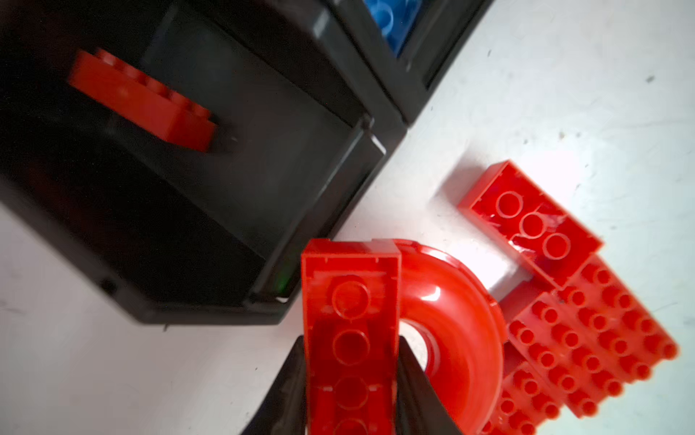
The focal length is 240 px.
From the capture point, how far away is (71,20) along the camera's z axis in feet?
0.412

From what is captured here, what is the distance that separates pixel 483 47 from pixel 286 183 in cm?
14.3

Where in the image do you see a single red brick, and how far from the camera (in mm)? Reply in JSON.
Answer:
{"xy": [142, 101], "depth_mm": 128}

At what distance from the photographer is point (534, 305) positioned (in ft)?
0.441

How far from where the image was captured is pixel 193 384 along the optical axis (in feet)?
0.565

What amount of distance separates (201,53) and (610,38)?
0.818 feet

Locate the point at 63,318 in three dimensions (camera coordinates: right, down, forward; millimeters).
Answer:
(-209, 71, 179)

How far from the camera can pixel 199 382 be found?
17.2 centimetres

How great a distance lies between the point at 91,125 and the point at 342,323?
20.4cm

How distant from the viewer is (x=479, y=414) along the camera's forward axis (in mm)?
94

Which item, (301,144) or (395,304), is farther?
(301,144)

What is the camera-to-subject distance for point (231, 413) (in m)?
0.171

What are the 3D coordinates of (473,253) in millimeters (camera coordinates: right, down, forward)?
(78, 23, 151)

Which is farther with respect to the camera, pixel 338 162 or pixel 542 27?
pixel 542 27

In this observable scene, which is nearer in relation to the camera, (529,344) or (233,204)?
(529,344)

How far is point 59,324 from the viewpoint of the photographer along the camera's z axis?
7.05 inches

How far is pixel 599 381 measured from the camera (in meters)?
0.130

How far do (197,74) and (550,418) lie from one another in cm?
28.4
